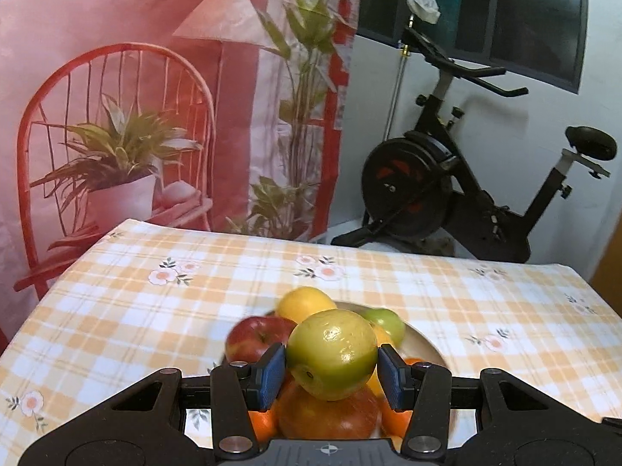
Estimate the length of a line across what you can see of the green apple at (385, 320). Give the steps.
Physical size ~ 4.0 cm
Edges: (372, 308), (403, 337)
Size in pixels = sqrt((403 - 372)**2 + (337 - 308)**2) = 42 px
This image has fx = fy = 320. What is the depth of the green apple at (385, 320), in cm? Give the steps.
Depth = focal length * physical size / size in pixels = 320 * 4.0 / 42 = 30.5 cm
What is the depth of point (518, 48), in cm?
105.4
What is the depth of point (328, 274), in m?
0.417
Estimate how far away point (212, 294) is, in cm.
34.9
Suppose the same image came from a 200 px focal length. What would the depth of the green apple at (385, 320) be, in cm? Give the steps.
Depth = focal length * physical size / size in pixels = 200 * 4.0 / 42 = 19.0 cm
